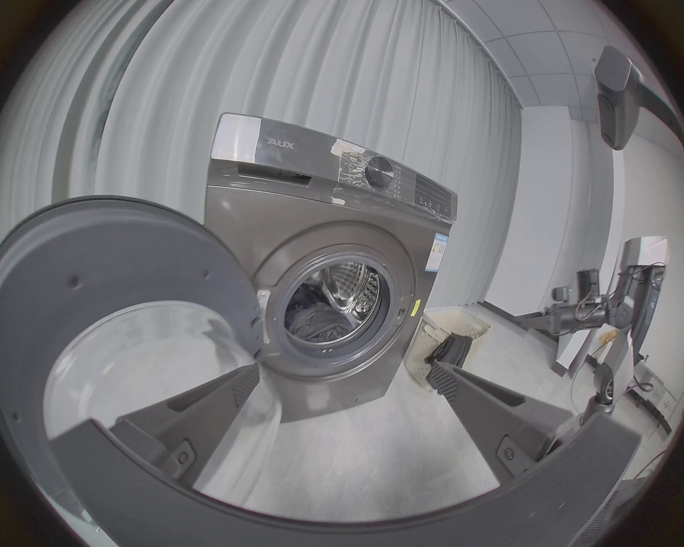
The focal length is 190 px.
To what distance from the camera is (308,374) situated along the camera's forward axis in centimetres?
47.2

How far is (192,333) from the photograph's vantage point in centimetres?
14.9

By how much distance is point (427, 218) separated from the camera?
42.8 centimetres

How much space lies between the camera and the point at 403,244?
0.432 metres

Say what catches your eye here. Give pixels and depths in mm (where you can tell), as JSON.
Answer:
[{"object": "basket", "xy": [459, 320], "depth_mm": 975}, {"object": "open door", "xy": [108, 242]}, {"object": "dark clothes", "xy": [313, 324], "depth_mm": 570}, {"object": "dark garment", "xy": [452, 349], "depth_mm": 636}]

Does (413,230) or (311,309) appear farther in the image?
(311,309)

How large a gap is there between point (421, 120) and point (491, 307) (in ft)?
7.565

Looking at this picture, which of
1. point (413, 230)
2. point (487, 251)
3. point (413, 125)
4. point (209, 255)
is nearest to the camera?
point (209, 255)

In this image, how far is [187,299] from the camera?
152mm

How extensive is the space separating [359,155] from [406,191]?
13.0 cm

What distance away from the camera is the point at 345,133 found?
0.799 meters

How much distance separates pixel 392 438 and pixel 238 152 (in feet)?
3.025

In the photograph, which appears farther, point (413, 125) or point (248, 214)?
point (413, 125)

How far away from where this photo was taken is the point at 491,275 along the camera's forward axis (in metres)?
1.967

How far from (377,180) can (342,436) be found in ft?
2.566

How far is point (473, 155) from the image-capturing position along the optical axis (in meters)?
1.143

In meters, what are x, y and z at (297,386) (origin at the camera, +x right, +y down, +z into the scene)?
(-0.127, 0.327, 0.467)

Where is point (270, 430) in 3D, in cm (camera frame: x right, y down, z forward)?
(-10.6, 23.6, 21.1)
